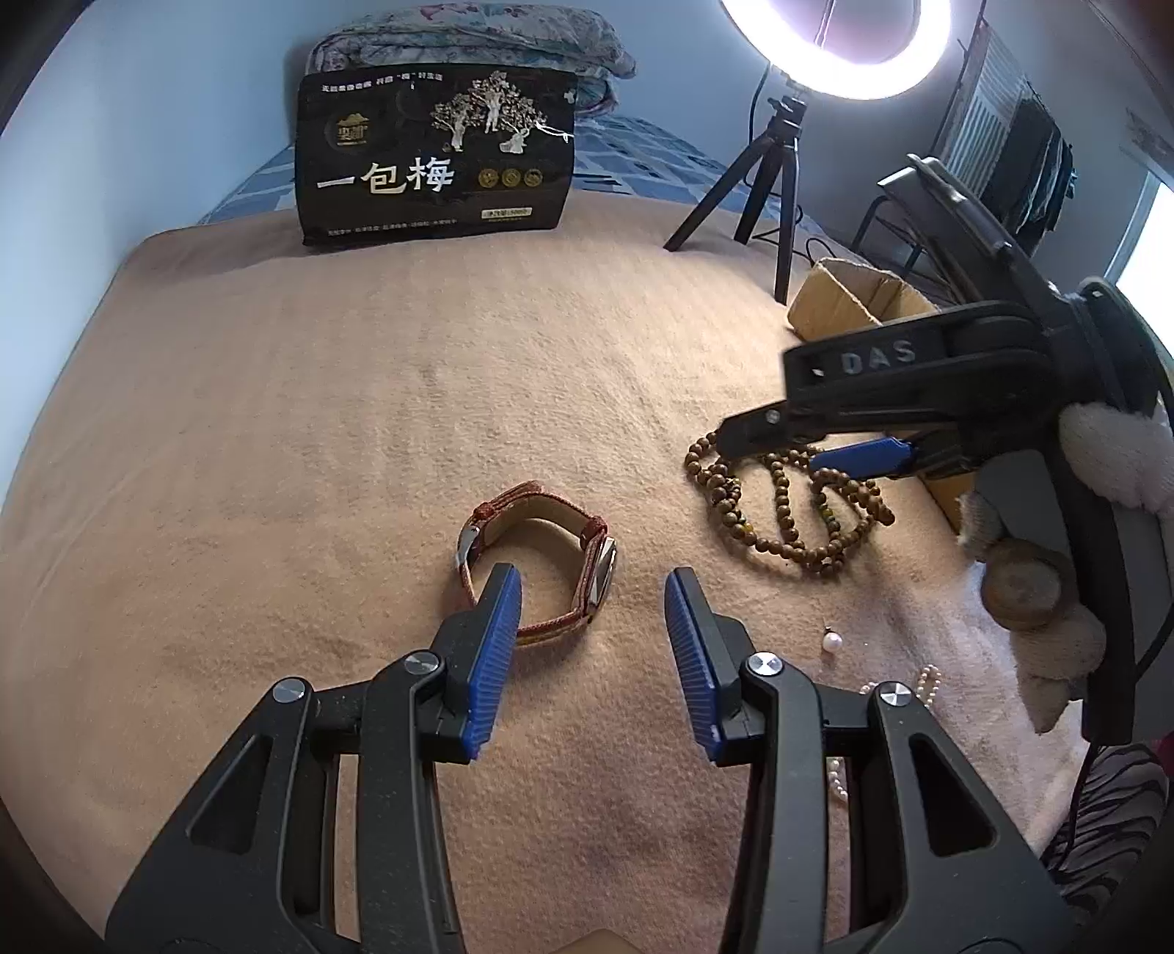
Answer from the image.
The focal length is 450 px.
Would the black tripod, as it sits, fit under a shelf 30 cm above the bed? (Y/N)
Y
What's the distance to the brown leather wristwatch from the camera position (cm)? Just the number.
16.5
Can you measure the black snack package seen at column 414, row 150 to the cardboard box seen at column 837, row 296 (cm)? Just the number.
34.4
